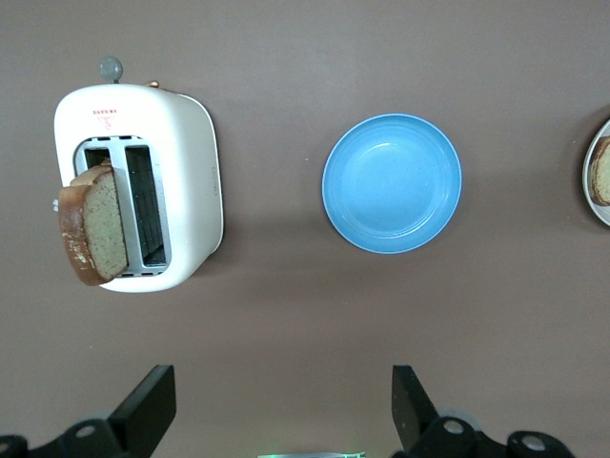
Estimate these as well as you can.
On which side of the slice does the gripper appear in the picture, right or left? Right
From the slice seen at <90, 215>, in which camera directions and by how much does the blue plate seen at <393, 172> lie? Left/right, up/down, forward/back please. Right: 31.9 cm / up: 7.2 cm / forward: 20.5 cm
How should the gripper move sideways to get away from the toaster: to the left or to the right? Right
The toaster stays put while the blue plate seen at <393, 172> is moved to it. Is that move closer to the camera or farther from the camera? Closer
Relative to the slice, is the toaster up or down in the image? Up
